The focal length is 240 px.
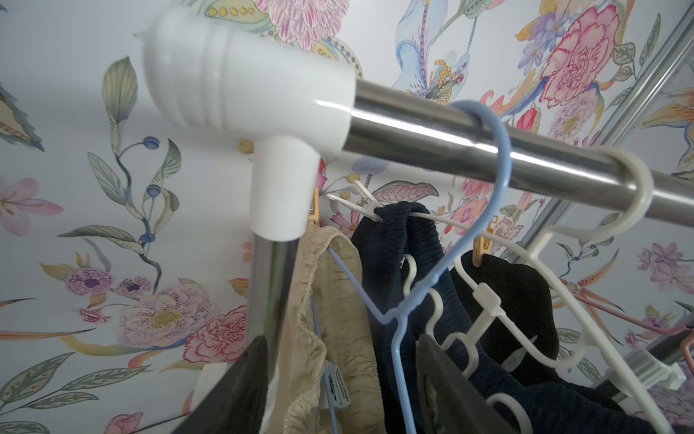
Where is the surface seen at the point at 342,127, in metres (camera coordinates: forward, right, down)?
(0.070, 0.000, -0.022)

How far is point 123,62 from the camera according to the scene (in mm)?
189

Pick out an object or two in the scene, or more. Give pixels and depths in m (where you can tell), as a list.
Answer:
- white peg [370, 214]
- tan peg [481, 250]: 0.359 m
- white corner joint [244, 75]: 0.060 m
- orange-tan peg [315, 205]
- blue hanger [501, 158]

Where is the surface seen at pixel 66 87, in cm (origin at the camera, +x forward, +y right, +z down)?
(18.2, -20.8, -8.7)

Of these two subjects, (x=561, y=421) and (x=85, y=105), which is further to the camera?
(x=85, y=105)

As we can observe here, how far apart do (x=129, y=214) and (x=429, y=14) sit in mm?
377

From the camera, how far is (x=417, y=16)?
268 mm

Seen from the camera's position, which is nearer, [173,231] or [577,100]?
[173,231]

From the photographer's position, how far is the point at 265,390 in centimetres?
9.6

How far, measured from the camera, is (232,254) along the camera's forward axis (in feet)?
1.071

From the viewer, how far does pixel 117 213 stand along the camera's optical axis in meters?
0.241

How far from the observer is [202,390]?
0.452ft

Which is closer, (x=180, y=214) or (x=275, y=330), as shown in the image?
(x=275, y=330)

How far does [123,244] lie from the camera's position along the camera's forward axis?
0.849 ft

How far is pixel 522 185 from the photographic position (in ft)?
0.320

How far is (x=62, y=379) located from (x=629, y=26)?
1.000 m

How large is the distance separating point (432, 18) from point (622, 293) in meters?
0.710

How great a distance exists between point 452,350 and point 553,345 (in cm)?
14.7
